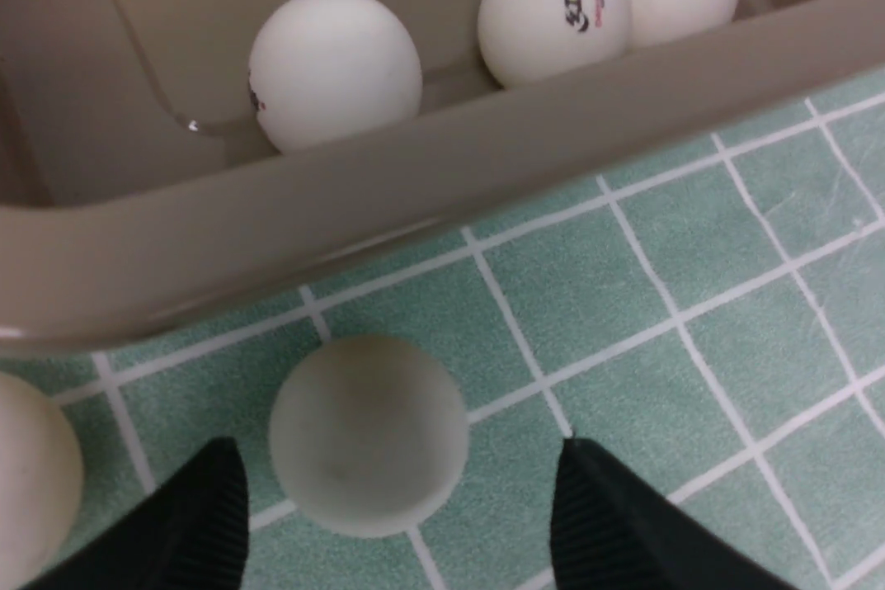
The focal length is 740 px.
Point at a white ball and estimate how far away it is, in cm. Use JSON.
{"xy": [336, 67], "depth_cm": 15.6}
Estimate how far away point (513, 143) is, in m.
0.10
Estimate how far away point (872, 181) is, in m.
0.25
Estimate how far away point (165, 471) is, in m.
0.15
